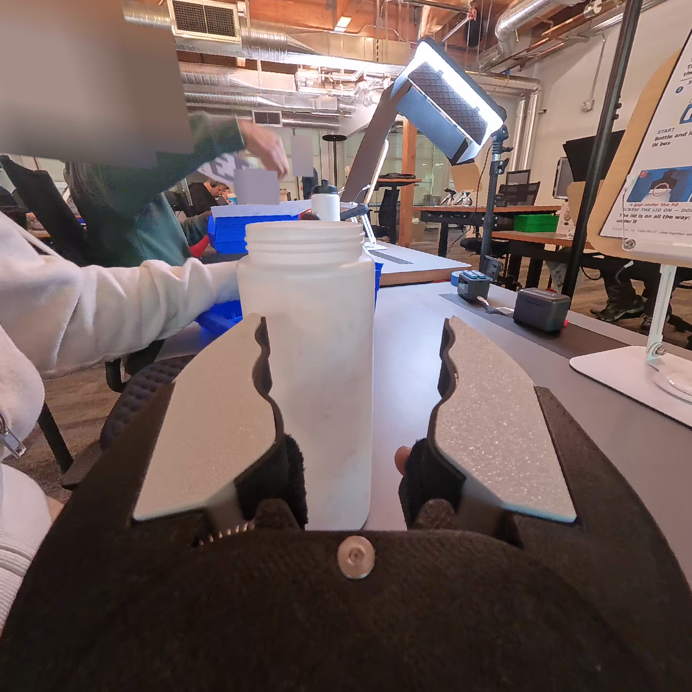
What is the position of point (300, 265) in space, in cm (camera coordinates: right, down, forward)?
(-1.9, -3.4, 13.6)

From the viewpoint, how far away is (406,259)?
3.293 feet

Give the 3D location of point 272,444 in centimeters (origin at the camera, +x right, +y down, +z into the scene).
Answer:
(-1.6, 2.2, 7.4)

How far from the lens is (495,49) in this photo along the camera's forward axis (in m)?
4.067

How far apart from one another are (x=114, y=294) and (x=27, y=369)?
18.2cm

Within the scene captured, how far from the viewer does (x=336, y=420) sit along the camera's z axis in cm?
17.0

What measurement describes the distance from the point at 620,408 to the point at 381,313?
1.320ft

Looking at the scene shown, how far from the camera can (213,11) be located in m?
3.410

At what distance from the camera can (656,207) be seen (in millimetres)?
351

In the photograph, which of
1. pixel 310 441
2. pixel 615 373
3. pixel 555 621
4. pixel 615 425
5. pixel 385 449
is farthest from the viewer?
pixel 615 373

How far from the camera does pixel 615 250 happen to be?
0.390 metres

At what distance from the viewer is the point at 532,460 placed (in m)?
0.069

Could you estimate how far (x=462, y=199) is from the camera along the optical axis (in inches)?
120.68

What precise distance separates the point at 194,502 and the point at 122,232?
0.970 metres

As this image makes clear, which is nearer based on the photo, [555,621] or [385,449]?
[555,621]

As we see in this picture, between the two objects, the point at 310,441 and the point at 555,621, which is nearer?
the point at 555,621

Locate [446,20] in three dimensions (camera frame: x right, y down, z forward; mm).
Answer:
(1297, -4179, 3945)

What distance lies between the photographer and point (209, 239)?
1017mm

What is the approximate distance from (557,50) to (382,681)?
675.6 cm

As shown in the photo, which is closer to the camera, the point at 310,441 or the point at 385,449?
the point at 310,441

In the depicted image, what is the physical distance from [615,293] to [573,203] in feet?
2.494

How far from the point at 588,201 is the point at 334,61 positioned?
427.7cm

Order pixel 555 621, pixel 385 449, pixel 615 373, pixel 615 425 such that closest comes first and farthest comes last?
pixel 555 621
pixel 385 449
pixel 615 425
pixel 615 373
